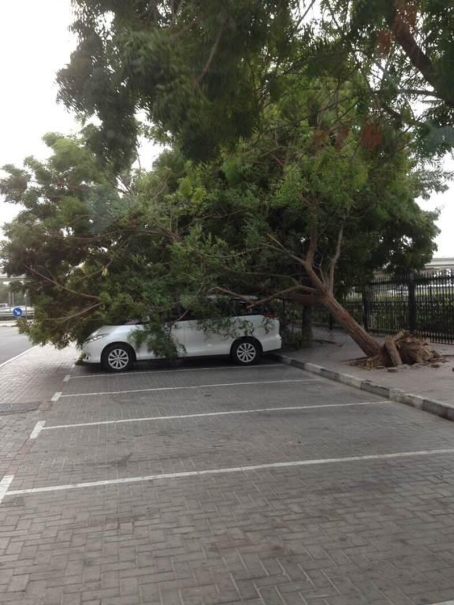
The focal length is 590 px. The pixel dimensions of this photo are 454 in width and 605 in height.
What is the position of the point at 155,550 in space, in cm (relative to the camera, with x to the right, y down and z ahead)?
(-50, 172, 412)

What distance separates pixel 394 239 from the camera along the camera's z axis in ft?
60.1

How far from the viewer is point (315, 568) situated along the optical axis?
377 cm

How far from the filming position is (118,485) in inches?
220

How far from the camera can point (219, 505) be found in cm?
498

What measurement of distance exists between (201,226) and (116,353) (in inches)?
143

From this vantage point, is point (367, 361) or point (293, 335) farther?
point (293, 335)

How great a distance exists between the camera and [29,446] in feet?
23.4

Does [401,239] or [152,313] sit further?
[401,239]

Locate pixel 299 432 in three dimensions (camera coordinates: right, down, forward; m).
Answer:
(0.91, 1.65, 7.52)

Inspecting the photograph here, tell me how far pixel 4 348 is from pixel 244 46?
21.6 m

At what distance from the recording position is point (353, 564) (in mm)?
3809

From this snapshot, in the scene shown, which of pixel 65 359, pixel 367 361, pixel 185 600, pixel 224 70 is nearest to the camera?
pixel 185 600

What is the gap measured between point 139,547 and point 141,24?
3.89 meters

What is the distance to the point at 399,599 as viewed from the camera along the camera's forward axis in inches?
133

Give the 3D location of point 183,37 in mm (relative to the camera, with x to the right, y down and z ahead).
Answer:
(-362, -2182, 4898)

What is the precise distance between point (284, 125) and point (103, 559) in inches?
229

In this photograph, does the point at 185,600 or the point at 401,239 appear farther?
the point at 401,239

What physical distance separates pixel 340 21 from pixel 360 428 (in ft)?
15.8

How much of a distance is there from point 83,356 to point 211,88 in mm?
10629

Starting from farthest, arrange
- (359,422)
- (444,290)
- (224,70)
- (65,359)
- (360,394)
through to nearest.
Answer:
(65,359)
(444,290)
(360,394)
(359,422)
(224,70)

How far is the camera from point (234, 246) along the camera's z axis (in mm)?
14773

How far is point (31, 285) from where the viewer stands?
48.0 feet
